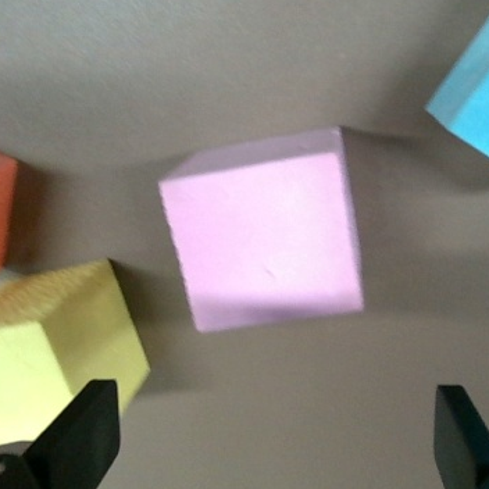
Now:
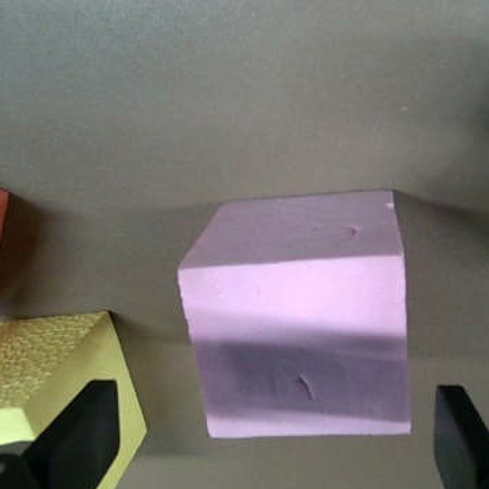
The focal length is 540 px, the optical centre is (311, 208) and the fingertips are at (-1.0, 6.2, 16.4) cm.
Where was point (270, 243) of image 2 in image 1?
[234, 161]
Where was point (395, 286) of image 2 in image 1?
[335, 179]
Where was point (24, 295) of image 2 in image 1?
[34, 252]
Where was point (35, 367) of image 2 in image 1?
[48, 298]
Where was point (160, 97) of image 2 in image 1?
[139, 64]
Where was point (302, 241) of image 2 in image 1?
[260, 156]
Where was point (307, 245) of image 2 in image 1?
[264, 156]
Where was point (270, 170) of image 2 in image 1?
[236, 117]
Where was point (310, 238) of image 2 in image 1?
[267, 154]
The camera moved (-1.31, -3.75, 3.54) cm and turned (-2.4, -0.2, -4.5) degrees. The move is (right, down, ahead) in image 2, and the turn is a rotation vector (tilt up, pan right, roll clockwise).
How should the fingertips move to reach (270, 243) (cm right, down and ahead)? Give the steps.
Same point in image 1: (234, 161)
Lens distortion: small
Without the rotation = (234, 161) rotated by (2.4, 0.2, 4.5) degrees = (240, 132)
Shift in y = 132 - 243 = -111 px
Pixels from centre = 132 - 208 = -76 px
Depth = (focal length * move down - pixels from centre * move ahead) / shift = (540 * (-3.75) - (-76) * 3.54) / (-111) = (-2025 - (-269.04)) / (-111) = -1755.96 / (-111) = 15.8 cm
Right of the camera = (x - centre x) * depth / focal length = (270 - 311) * 15.8 / 540 = -1.2 cm
Down from the camera = (y - centre y) * depth / focal length = (243 - 208) * 15.8 / 540 = 1.0 cm
From the fingertips = (right, down, depth) - fingertips = (-1.2, 1.0, 15.8) - (-1.0, 6.2, 16.4) = (-0.2, -5.2, -0.6) cm
Is that point where the fingertips would close? no
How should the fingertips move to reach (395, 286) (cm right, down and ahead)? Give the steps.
Same point in image 1: (335, 179)
Lens distortion: small
Without the rotation = (335, 179) rotated by (2.4, 0.2, 4.5) degrees = (340, 158)
Shift in y = 158 - 286 = -128 px
Pixels from centre = 158 - 208 = -50 px
Depth = (focal length * move down - pixels from centre * move ahead) / shift = (540 * (-3.75) - (-50) * 3.54) / (-128) = (-2025 - (-177)) / (-128) = -1848 / (-128) = 14.4 cm
Right of the camera = (x - centre x) * depth / focal length = (395 - 311) * 14.4 / 540 = 2.2 cm
Down from the camera = (y - centre y) * depth / focal length = (286 - 208) * 14.4 / 540 = 2.1 cm
From the fingertips = (right, down, depth) - fingertips = (2.2, 2.1, 14.4) - (-1.0, 6.2, 16.4) = (3.2, -4.1, -2.0) cm
Is that point where the fingertips would close? no
